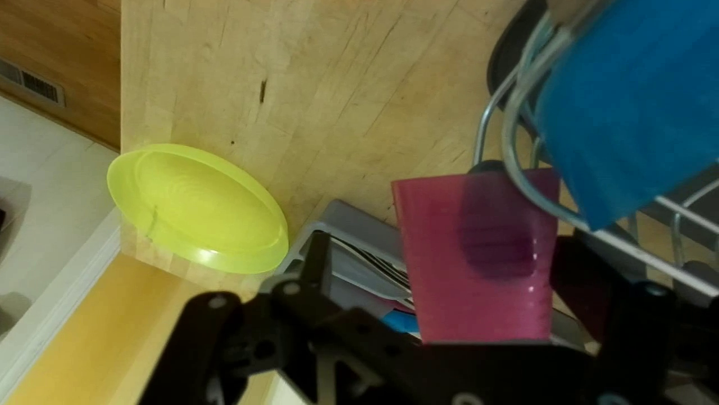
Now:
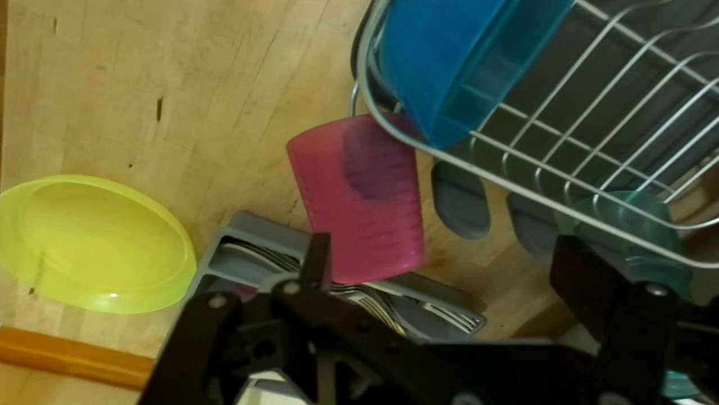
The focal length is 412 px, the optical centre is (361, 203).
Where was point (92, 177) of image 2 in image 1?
[197, 149]
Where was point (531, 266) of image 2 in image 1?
hidden
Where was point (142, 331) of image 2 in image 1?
[238, 283]
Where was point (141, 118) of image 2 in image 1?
[244, 98]
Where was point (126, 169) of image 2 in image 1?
[228, 145]
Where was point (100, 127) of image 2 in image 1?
[205, 103]
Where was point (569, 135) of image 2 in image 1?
out of view
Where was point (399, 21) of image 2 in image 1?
[583, 72]
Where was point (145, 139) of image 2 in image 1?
[248, 120]
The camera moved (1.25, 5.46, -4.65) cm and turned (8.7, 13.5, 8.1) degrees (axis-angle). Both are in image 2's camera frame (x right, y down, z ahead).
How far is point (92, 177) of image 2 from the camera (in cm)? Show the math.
In image 1: (197, 149)
Lens distortion: small
Without the rotation = (197, 149) rotated by (-8.7, -13.5, -8.1) degrees = (69, 243)
Shift in y = 243 − 177 = 66 px
Pixels from centre = 243 − 203 = 40 px
Depth = (focal length × move down − pixels from centre × move ahead) ÷ shift = (412 × 5.46 − 40 × (-4.65)) ÷ 66 = (2249.52 − (-186)) ÷ 66 = 2435.52 ÷ 66 = 36.9 cm
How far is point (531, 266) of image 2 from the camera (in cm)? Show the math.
In image 1: hidden, so can't triangulate
Depth by eye ≈ 46.8 cm
